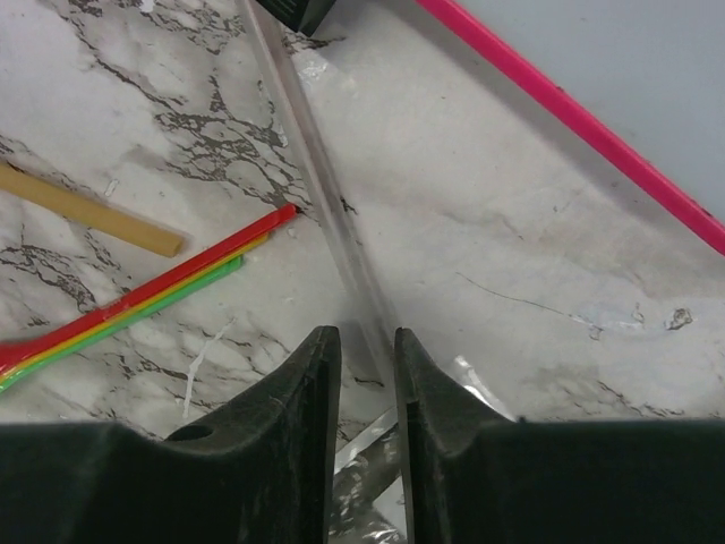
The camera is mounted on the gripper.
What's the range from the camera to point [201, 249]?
0.159 meters.
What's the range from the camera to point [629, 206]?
0.140 meters.
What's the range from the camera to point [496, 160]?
0.141 meters.
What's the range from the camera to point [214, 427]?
0.076 meters.
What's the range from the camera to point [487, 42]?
0.105 meters.
